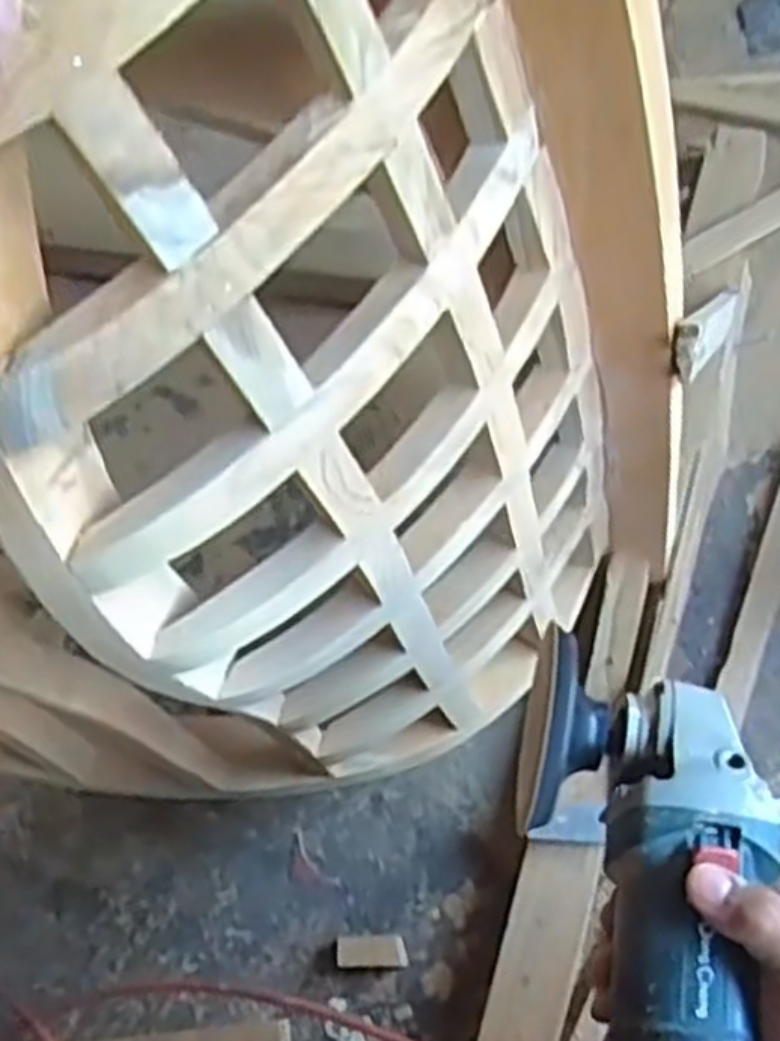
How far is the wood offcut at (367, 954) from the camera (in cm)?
81.7
